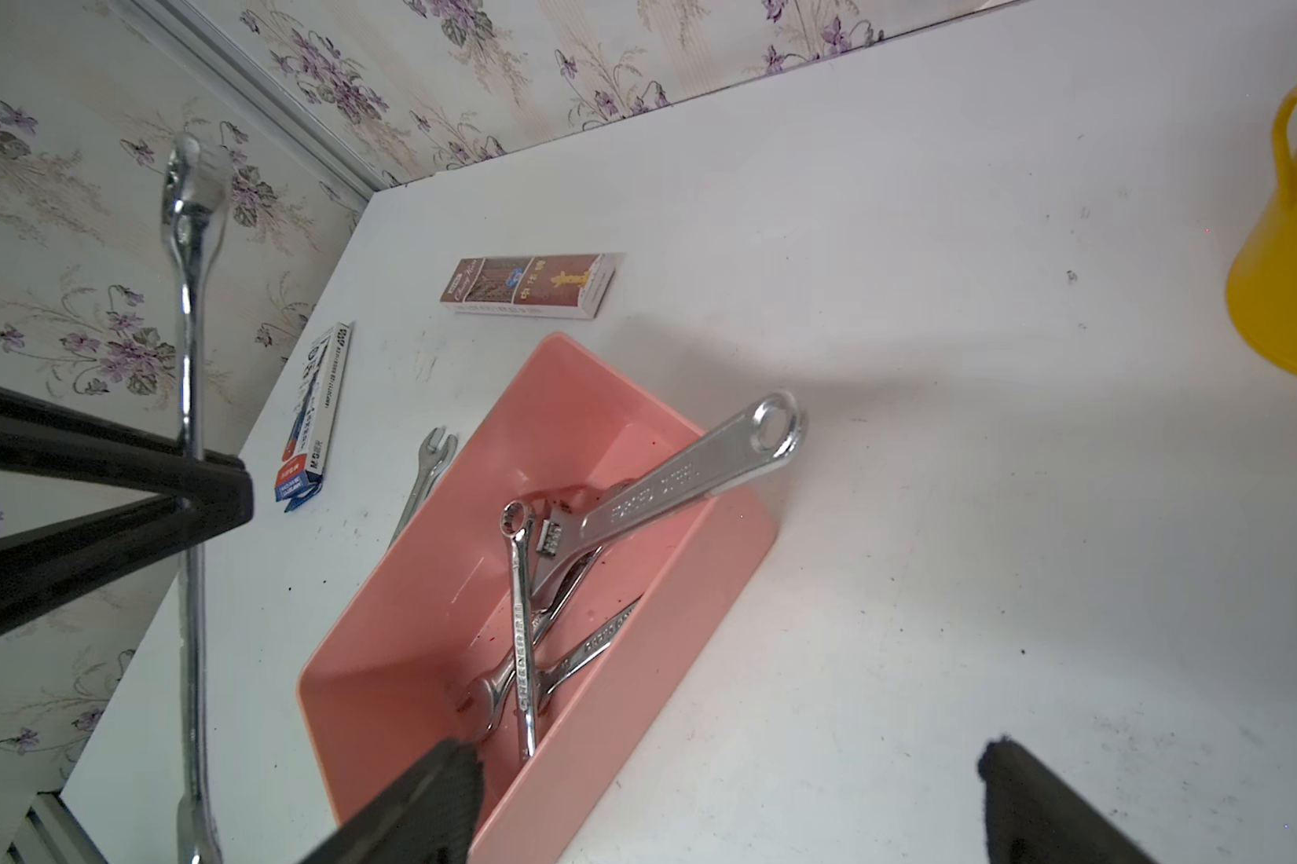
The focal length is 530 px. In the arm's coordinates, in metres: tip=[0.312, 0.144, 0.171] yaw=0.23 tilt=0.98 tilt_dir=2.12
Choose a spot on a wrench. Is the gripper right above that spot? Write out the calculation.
Wrench: pixel (749, 446)
Spot straight below the gripper: (875, 753)
Gap right in the image ≈ -0.016 m
Gap up in the image ≈ 0.096 m
Image right, in the arm's axes = (cos(yaw), sin(yaw)) = (cos(0.23), sin(0.23)) = (0.974, 0.228)
Image up, in the arm's axes = (-sin(yaw), cos(yaw)) = (-0.228, 0.974)
Move = gap right × image right + gap up × image up = -0.016 × (0.974, 0.228) + 0.096 × (-0.228, 0.974) = (-0.037, 0.090) m
Goal = tip + move = (0.312, 0.144) + (-0.037, 0.090) = (0.275, 0.234) m
Distance to move = √((-0.037)² + 0.090²) = 0.097 m
Lined up (within 0.02 m)? 0.097 ≥ 0.02, so no
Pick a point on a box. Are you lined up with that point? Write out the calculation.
Box: pixel (540, 286)
Spot straight below the gripper: (875, 753)
Gap right in the image ≈ -0.238 m
Gap up in the image ≈ 0.328 m
Image right, in the arm's axes = (cos(yaw), sin(yaw)) = (cos(0.23), sin(0.23)) = (0.974, 0.228)
Image up, in the arm's axes = (-sin(yaw), cos(yaw)) = (-0.228, 0.974)
Move = gap right × image right + gap up × image up = -0.238 × (0.974, 0.228) + 0.328 × (-0.228, 0.974) = (-0.307, 0.265) m
Goal = tip + move = (0.312, 0.144) + (-0.307, 0.265) = (0.005, 0.409) m
Distance to move = √((-0.307)² + 0.265²) = 0.406 m
Lined up (within 0.02 m)? 0.406 ≥ 0.02, so no
